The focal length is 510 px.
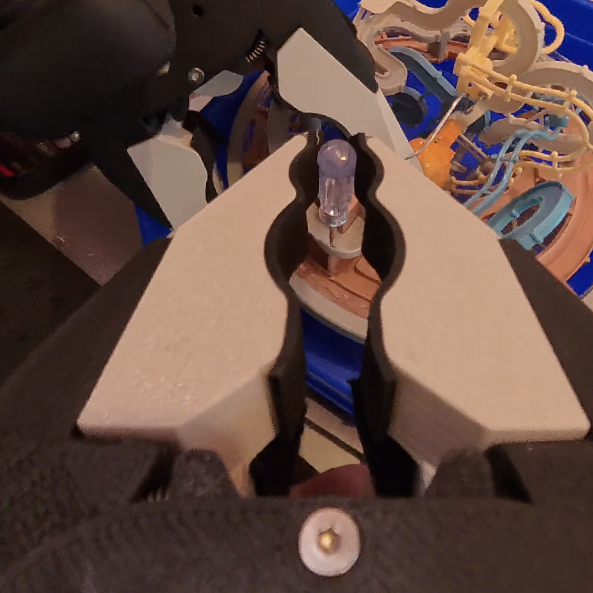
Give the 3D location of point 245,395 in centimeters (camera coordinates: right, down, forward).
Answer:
(-0.6, 1.1, 7.2)

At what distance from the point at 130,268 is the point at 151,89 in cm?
11.4

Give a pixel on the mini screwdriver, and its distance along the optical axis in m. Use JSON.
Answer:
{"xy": [334, 189], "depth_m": 0.134}

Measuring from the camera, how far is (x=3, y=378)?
11.38 inches

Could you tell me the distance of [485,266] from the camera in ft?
0.283

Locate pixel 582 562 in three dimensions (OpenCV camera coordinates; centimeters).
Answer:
(2.7, 2.4, 5.3)

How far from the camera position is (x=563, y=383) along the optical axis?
71mm

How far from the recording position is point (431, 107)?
25.2 cm

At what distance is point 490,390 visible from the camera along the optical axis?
0.231 feet

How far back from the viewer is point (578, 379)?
2.79 inches

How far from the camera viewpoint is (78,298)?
312 mm

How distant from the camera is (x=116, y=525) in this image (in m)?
0.058
